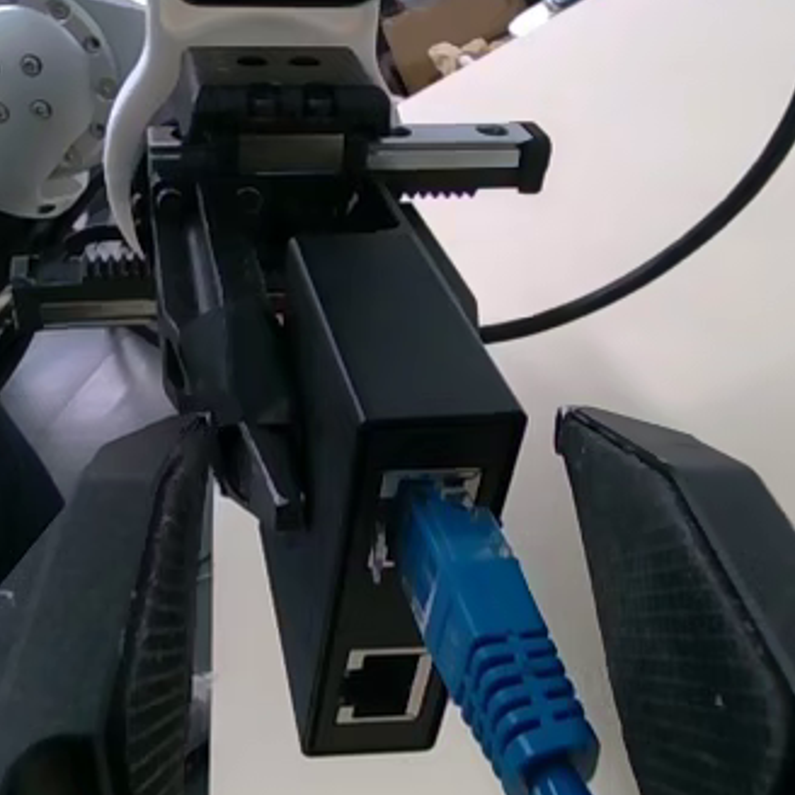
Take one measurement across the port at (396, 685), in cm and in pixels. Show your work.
Actual size: about 1.1 cm
Endpoints: (342, 685), (427, 685)
Size in pixels = 427 - 342 = 85 px
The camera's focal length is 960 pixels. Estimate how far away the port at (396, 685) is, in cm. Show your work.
Distance = focal length * actual size / size in pixels = 960 * 1.1 / 85 = 12.4 cm
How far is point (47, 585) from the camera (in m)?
0.068
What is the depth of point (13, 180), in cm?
24.3
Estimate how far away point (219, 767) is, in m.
0.280
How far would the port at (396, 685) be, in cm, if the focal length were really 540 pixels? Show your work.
Distance = focal length * actual size / size in pixels = 540 * 1.1 / 85 = 7.0 cm
